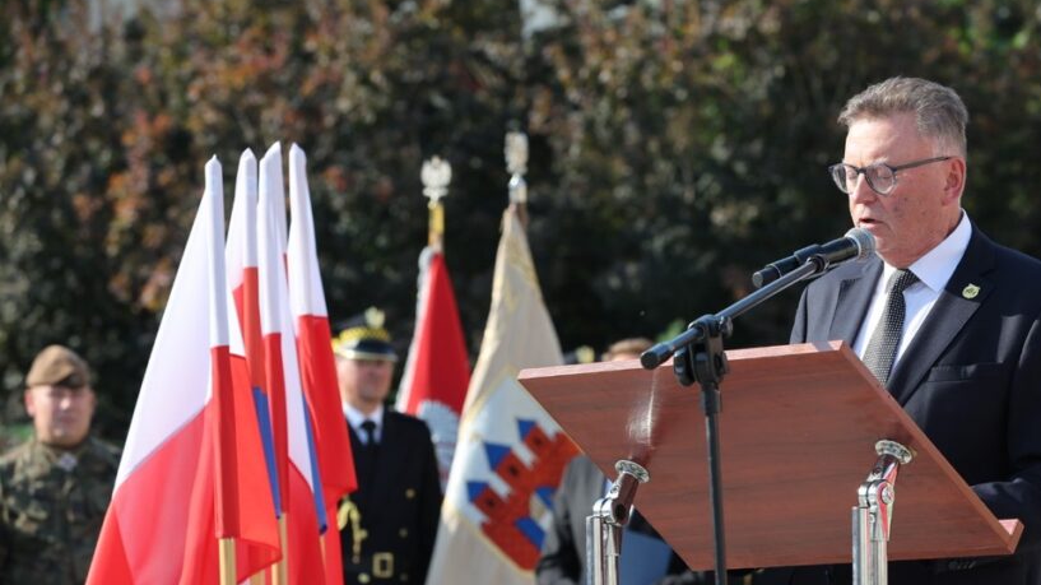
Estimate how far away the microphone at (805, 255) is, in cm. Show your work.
Edge pixels: (752, 283), (872, 236)
True size across the line of sight ≈ 25.6 cm
Apparent size = sqrt((872 - 752)^2 + (283 - 236)^2) = 129 px
Focal length ≈ 3910 px
Distance = focal length * true size / apparent size = 3910 * 25.6 / 129 = 775.9 cm
